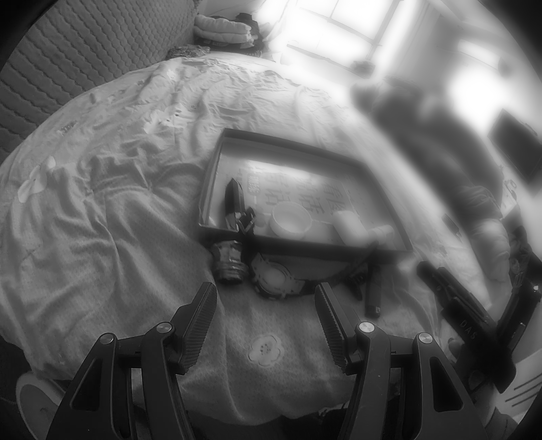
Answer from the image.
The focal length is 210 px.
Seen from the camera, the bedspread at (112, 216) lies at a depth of twenty centimetres.
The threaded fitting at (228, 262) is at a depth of nineteen centimetres.
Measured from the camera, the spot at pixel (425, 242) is thirty-six centimetres away.
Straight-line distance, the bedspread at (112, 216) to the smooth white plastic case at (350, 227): thirty centimetres.
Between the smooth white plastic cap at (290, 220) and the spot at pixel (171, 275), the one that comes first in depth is the spot at pixel (171, 275).
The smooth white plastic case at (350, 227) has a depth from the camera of twenty-six centimetres.
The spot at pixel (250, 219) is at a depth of twenty-two centimetres.
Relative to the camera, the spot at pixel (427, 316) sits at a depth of twenty-three centimetres.
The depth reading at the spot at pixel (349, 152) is forty-eight centimetres.
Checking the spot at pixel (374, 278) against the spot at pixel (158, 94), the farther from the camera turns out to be the spot at pixel (158, 94).
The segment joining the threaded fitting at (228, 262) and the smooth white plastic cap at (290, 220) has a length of ten centimetres.
